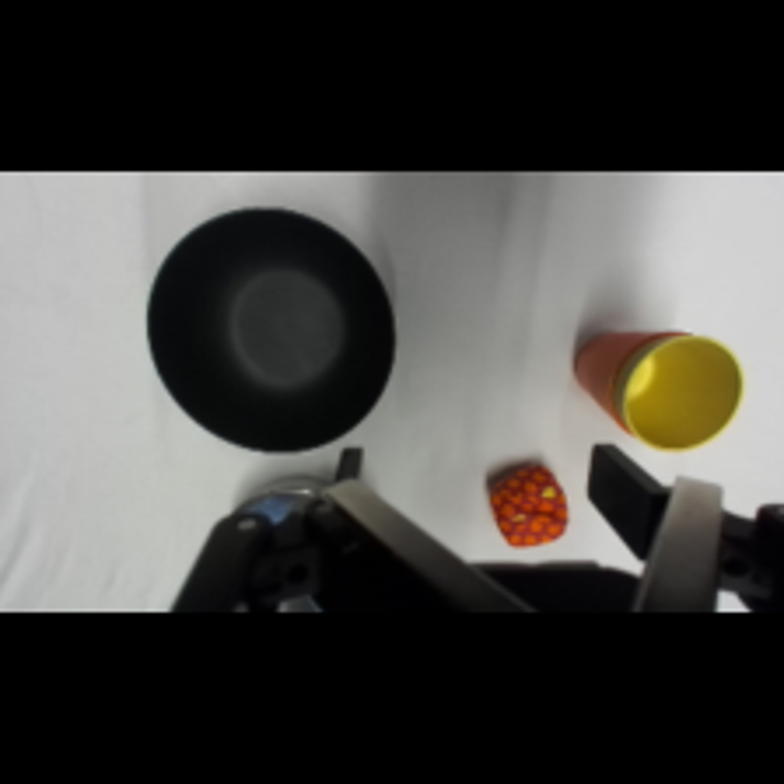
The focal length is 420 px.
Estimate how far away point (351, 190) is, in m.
0.337
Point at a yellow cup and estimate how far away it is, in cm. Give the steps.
Location: (673, 393)
Edge pixels: (680, 337), (680, 449)
Apparent size = 449 - 337 = 112 px
Actual size ≈ 8.1 cm
Distance from the camera = focal length × actual size / apparent size = 420 × 8.1 / 112 = 30.4 cm
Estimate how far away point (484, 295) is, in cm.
36.0
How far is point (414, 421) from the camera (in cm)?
38.4
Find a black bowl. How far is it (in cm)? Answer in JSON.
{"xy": [271, 330], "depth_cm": 35.9}
